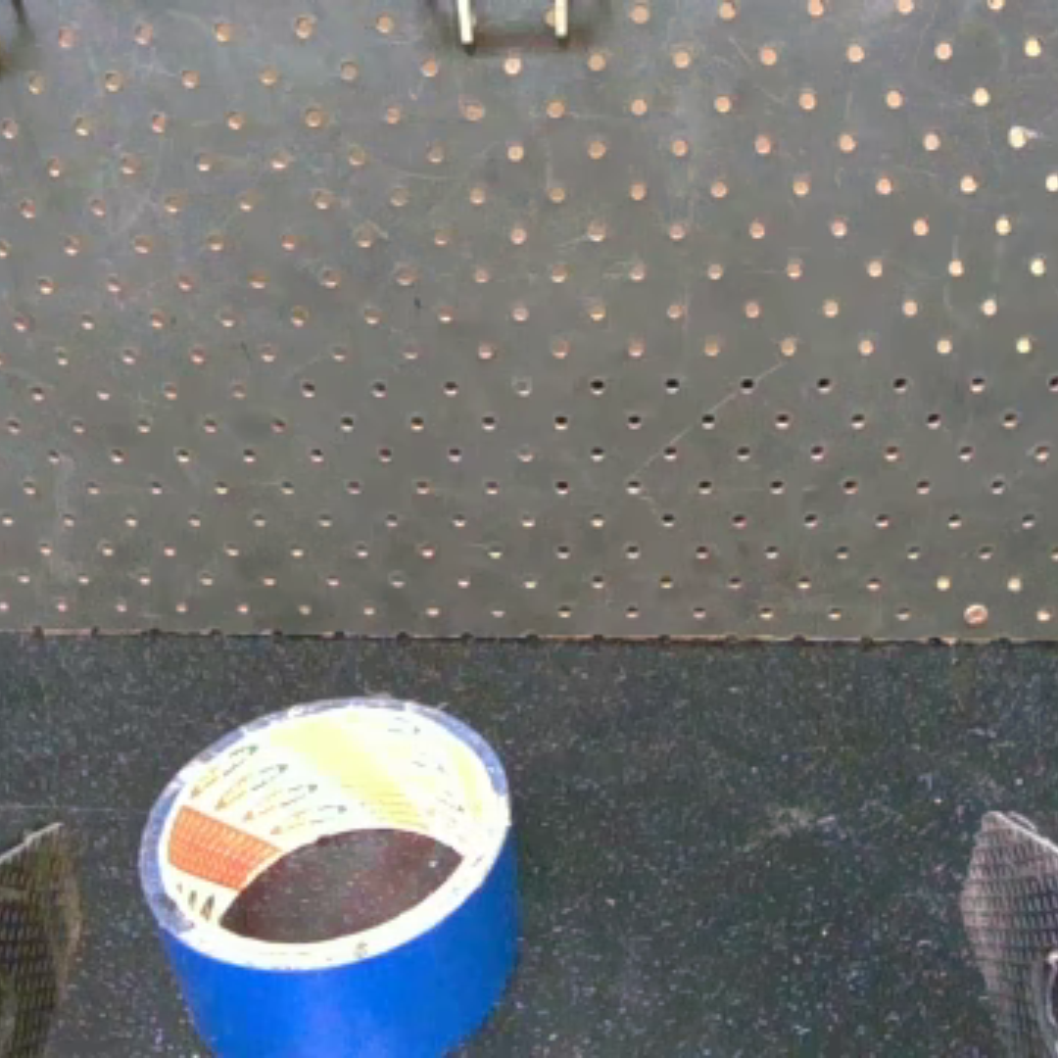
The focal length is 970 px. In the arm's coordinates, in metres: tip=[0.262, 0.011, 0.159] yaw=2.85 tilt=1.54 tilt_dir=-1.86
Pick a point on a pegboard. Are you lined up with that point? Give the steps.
Pegboard: at (812, 318)
Spot straight below the gripper: below the picture
Gap right in the picture ≈ 0.088 m
Gap up in the picture ≈ 0.238 m
Picture right, in the arm's axes = (cos(yaw), sin(yaw)) = (cos(2.85), sin(2.85)) = (-0.958, 0.287)
Picture up, in the arm's axes = (-sin(yaw), cos(yaw)) = (-0.287, -0.958)
Move = gap right * picture right + gap up * picture up = 0.088 * (-0.958, 0.287) + 0.238 * (-0.287, -0.958) = (-0.153, -0.203) m
New position = tip + move = (0.262, 0.011) + (-0.153, -0.203) = (0.109, -0.192) m
Distance to move = sqrt((-0.153)^2 + (-0.203)^2) = 0.254 m
Lined up (within 0.02 m)? 0.254 >= 0.02, so no
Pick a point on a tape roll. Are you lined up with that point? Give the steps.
Tape roll: at (330, 839)
Spot straight below the gripper: below the picture
Gap right in the picture ≈ -0.069 m
Gap up in the picture ≈ 0.138 m
Picture right, in the arm's axes = (cos(yaw), sin(yaw)) = (cos(2.85), sin(2.85)) = (-0.958, 0.287)
Picture up, in the arm's axes = (-sin(yaw), cos(yaw)) = (-0.287, -0.958)
Move = gap right * picture right + gap up * picture up = -0.069 * (-0.958, 0.287) + 0.138 * (-0.287, -0.958) = (0.026, -0.152) m
New position = tip + move = (0.262, 0.011) + (0.026, -0.152) = (0.288, -0.141) m
Distance to move = sqrt(0.026^2 + (-0.152)^2) = 0.154 m
Lined up (within 0.02 m)? 0.154 >= 0.02, so no
